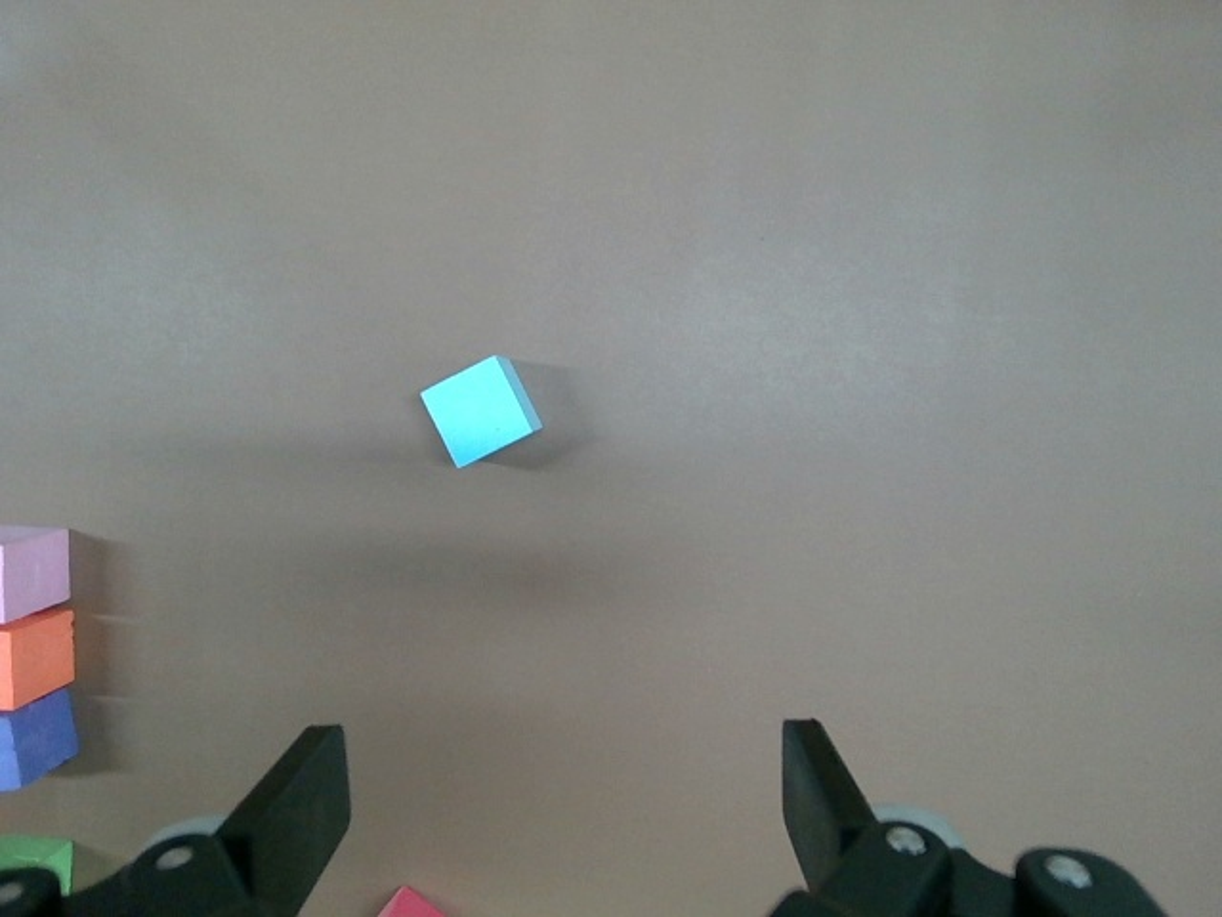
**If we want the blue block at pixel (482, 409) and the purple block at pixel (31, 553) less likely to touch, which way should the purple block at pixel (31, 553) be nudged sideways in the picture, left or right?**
left

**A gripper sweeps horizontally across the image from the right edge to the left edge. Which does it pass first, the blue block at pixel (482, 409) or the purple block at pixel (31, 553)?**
the blue block

